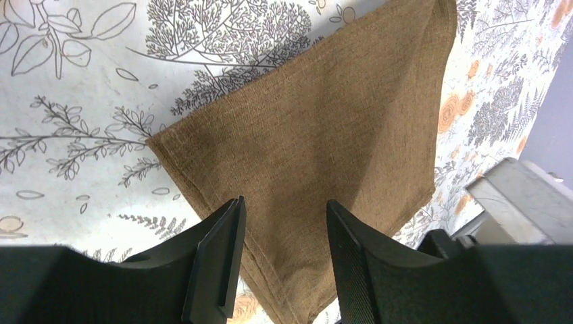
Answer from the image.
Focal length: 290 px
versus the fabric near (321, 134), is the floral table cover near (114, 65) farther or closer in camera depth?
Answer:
closer
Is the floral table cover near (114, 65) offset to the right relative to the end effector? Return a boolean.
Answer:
false
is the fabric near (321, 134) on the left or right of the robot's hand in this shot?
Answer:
right
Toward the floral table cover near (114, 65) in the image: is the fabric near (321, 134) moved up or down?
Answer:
up
